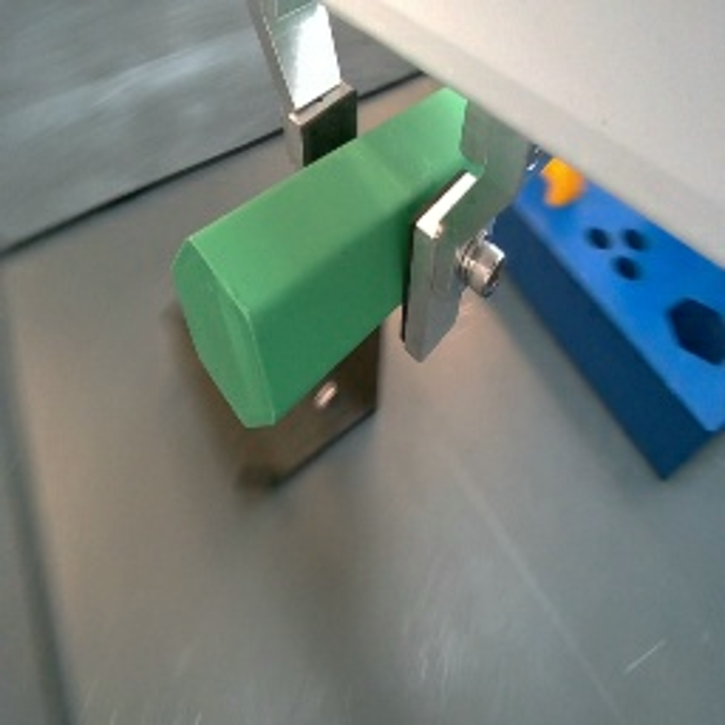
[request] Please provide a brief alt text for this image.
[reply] Robot gripper holding a green prism near a blue block
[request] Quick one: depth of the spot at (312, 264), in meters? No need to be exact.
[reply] 0.11m
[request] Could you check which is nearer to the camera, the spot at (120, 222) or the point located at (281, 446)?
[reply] The point located at (281, 446)
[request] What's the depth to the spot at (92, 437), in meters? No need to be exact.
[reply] 0.31m
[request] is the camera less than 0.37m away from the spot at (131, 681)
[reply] Yes
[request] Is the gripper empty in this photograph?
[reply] No, it is not empty.
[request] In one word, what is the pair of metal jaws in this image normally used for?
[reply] Gripping
